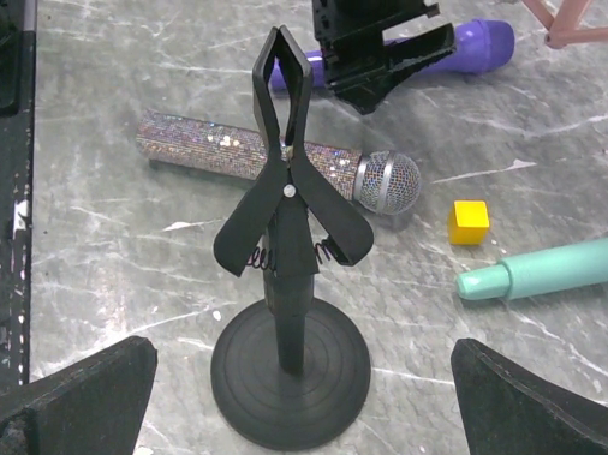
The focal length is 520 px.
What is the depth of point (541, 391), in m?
0.101
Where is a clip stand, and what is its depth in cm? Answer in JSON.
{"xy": [290, 359], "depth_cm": 32.9}
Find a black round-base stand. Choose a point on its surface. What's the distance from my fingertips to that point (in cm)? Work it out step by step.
Where the fingertips would meet: at (299, 351), depth ≈ 14.9 cm
Black round-base stand: at (290, 413), depth ≈ 34.3 cm
Ahead = object depth - fingertip depth = 34.3 - 14.9 = 19.4 cm
Right of the fingertips ≈ -1.4 cm
Down from the fingertips ≈ 6.5 cm
Distance = sqrt(ahead^2 + right^2 + down^2) = sqrt(19.4^2 + (-1.4)^2 + 6.5^2) = 20.5 cm
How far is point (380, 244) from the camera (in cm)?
41.9
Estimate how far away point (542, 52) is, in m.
0.537
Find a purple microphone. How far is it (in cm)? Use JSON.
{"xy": [484, 36], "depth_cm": 47.5}
